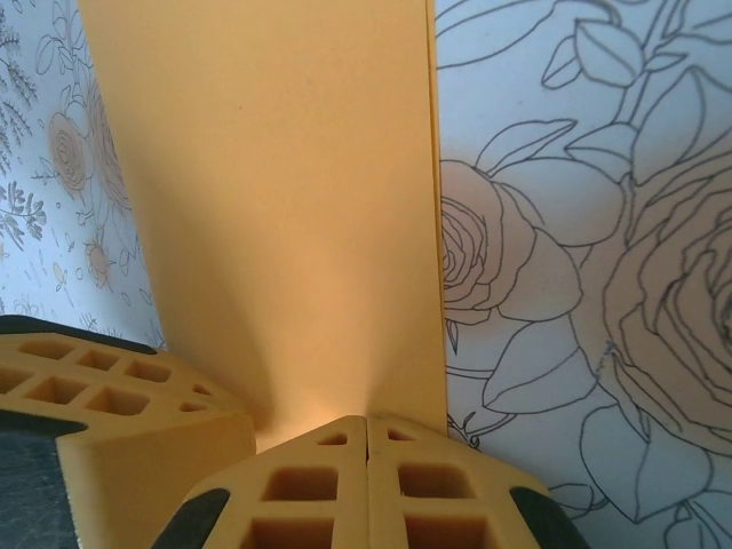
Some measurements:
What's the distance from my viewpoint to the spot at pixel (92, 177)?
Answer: 0.147m
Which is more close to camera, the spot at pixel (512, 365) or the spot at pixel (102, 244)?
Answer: the spot at pixel (512, 365)
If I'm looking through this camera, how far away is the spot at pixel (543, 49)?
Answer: 0.055m
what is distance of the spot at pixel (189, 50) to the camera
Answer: 0.097m
